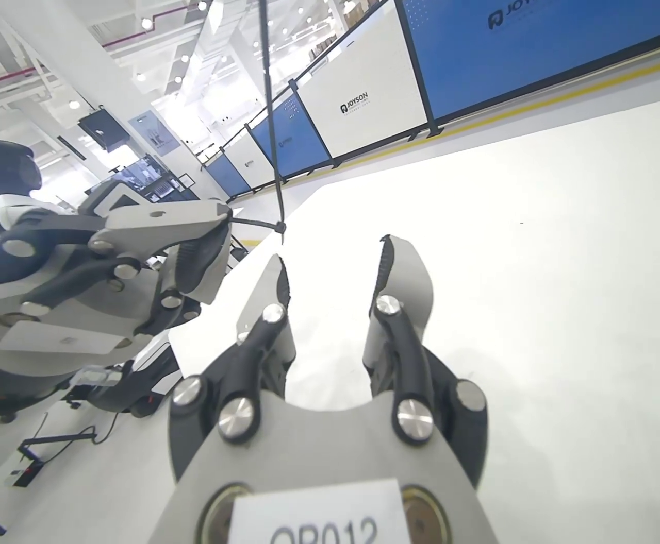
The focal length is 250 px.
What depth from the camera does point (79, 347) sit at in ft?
0.389

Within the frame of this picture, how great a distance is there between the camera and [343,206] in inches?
20.84

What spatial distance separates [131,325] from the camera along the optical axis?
0.122m

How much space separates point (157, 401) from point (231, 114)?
18.009 ft

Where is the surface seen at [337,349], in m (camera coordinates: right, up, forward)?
(0.004, -0.099, 0.255)

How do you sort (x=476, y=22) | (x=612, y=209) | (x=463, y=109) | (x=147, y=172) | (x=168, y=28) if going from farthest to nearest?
1. (x=168, y=28)
2. (x=147, y=172)
3. (x=463, y=109)
4. (x=476, y=22)
5. (x=612, y=209)

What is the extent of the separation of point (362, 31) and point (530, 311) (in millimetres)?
2736

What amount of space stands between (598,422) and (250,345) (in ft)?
0.635

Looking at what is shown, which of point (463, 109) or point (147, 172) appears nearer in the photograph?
point (463, 109)

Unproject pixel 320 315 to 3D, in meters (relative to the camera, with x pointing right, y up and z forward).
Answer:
(-0.018, -0.075, 0.309)

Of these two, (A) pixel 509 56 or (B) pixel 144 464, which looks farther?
(A) pixel 509 56

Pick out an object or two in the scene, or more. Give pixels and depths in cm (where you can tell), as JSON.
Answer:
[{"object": "thin black zip tie", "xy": [269, 119]}, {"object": "white table", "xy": [515, 232], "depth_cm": 24.9}]

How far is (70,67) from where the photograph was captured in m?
2.991

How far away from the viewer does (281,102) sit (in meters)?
2.883

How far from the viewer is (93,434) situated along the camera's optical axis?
1.519 meters

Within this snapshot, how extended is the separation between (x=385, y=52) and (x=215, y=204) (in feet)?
8.765

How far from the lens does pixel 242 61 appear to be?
4.731m

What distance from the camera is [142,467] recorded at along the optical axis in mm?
1125
